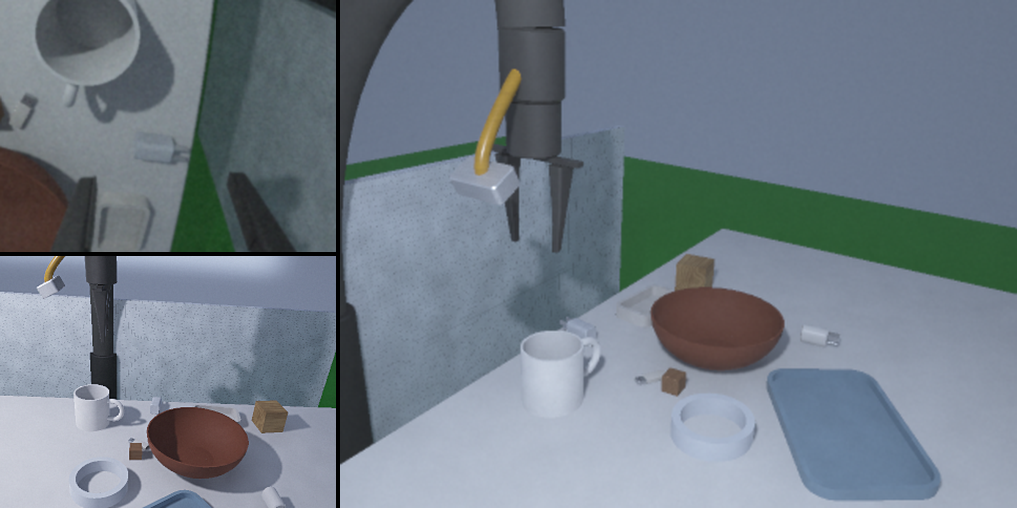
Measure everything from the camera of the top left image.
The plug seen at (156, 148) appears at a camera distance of 13 in.
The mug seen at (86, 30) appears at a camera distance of 10 in.
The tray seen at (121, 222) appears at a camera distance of 16 in.
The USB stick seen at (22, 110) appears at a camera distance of 12 in.
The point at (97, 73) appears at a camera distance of 9 in.
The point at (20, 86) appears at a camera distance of 11 in.
